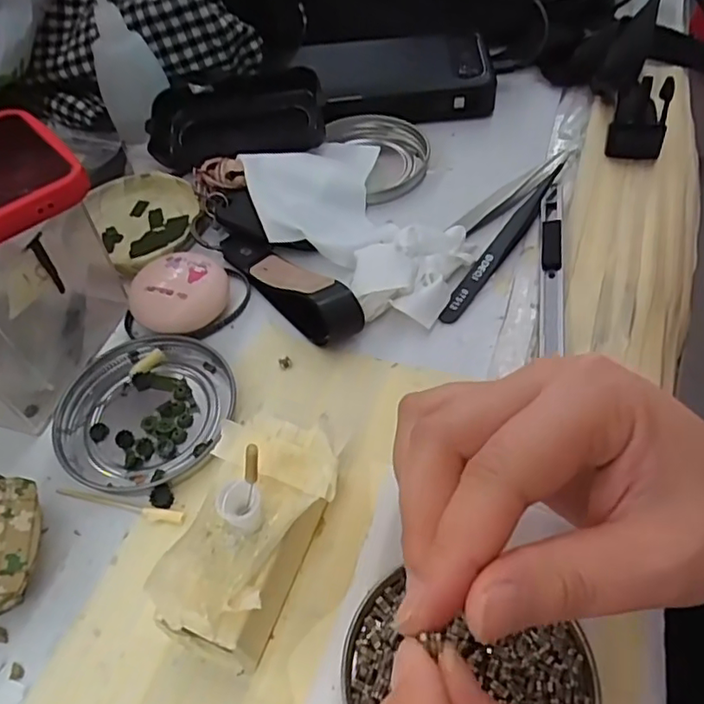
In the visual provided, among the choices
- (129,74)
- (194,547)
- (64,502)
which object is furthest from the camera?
(129,74)

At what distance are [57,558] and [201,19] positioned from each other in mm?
329

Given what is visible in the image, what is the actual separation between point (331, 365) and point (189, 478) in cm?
8.2

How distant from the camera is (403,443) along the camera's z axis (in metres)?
0.184

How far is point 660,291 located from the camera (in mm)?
291

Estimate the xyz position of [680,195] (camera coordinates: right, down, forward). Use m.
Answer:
(0.184, -0.088, 0.338)

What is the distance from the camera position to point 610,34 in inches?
15.75

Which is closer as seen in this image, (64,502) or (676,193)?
(64,502)

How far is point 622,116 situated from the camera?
335mm

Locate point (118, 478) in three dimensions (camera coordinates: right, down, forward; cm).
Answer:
(-10.0, 5.4, 25.8)

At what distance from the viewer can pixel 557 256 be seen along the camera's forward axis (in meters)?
0.304

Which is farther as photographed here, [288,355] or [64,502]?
[288,355]

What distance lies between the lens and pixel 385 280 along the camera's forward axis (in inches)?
11.43

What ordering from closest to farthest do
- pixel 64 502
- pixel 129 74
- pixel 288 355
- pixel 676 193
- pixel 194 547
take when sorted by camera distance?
pixel 194 547, pixel 64 502, pixel 288 355, pixel 676 193, pixel 129 74

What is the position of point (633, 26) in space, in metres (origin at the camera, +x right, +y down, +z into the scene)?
(0.187, -0.217, 0.402)

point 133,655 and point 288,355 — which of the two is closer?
point 133,655

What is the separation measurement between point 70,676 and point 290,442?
0.112 m

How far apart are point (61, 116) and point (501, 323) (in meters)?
0.339

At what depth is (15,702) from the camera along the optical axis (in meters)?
0.208

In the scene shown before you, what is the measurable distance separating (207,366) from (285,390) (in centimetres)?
4.2

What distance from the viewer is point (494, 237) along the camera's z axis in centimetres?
32.3

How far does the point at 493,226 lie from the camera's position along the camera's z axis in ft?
1.086

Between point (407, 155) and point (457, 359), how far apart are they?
16.4 cm
